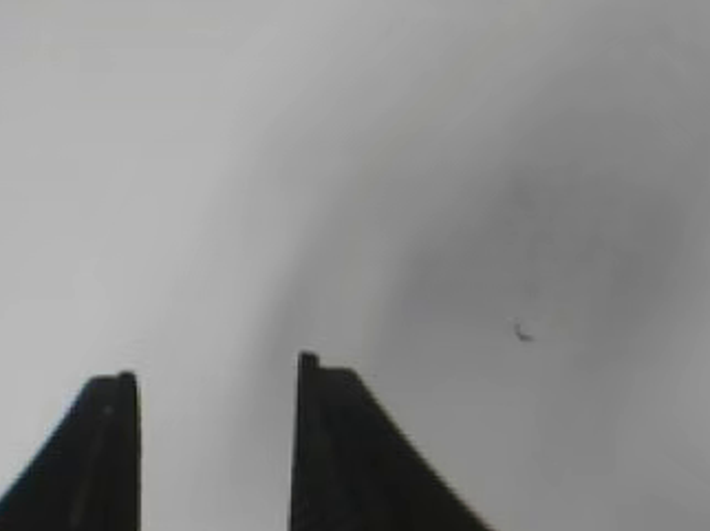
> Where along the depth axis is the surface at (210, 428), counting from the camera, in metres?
Approximately 0.213 metres
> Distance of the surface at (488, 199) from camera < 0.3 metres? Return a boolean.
True
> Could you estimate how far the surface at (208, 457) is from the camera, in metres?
Approximately 0.212 metres
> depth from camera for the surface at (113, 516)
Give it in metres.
Approximately 0.096 metres
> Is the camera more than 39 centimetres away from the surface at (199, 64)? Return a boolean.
False
